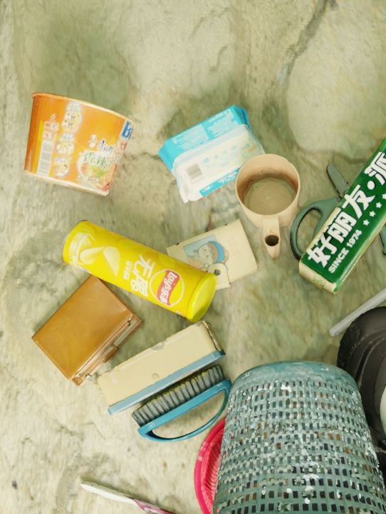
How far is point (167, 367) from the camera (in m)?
0.855
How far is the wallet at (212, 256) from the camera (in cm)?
93.0
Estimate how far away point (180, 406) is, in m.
0.859
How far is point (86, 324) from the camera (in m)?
0.913
